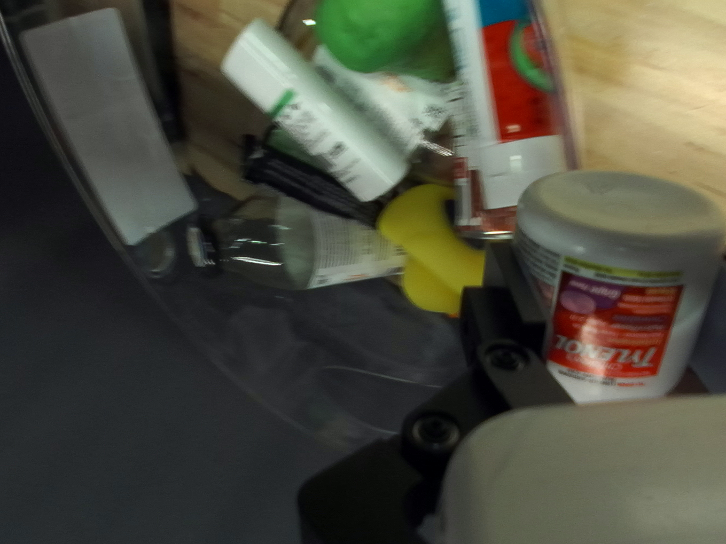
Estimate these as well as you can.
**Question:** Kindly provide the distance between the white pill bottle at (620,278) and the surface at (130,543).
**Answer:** approx 41.3 cm

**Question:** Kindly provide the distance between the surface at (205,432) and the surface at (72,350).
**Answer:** approx 13.7 cm

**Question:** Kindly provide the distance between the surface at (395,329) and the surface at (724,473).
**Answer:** approx 35.0 cm

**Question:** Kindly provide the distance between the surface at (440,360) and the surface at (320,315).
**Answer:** approx 9.3 cm

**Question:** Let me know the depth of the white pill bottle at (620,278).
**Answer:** Roughly 12.7 cm.

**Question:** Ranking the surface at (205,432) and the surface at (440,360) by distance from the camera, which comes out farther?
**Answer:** I'd go with the surface at (205,432).

